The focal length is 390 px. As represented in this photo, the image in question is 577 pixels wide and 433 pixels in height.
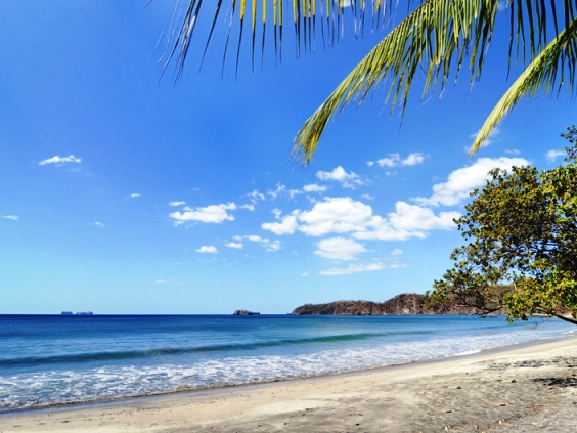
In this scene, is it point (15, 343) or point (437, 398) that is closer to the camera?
point (437, 398)

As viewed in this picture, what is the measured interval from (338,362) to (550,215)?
13.2 meters

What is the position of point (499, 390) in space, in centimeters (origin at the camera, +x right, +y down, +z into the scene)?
(488, 401, 888)

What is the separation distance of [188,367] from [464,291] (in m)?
13.4

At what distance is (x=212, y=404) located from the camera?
9.92 metres

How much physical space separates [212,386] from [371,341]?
2113 cm

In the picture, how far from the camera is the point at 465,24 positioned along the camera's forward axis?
1459 mm

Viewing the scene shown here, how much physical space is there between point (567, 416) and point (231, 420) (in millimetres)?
6076

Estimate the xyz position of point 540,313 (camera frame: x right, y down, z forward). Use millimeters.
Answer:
(4984, 1919, 7565)

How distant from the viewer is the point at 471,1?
1464mm

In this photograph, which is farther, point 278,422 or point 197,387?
point 197,387

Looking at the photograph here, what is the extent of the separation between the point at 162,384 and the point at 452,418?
10225 millimetres

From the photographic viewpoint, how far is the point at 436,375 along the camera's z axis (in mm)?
12417

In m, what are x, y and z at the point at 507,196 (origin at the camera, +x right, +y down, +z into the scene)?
(4.61, -0.43, 8.07)

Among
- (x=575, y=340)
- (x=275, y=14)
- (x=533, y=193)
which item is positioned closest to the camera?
(x=275, y=14)

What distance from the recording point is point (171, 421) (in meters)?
8.35

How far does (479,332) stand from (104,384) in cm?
3720

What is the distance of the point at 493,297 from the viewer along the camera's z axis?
8991 mm

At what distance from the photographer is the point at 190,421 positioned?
27.1 ft

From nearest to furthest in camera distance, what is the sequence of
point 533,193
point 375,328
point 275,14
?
point 275,14 < point 533,193 < point 375,328

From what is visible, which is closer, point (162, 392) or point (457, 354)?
point (162, 392)

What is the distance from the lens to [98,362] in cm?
2079

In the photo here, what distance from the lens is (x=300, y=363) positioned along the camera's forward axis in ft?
60.6
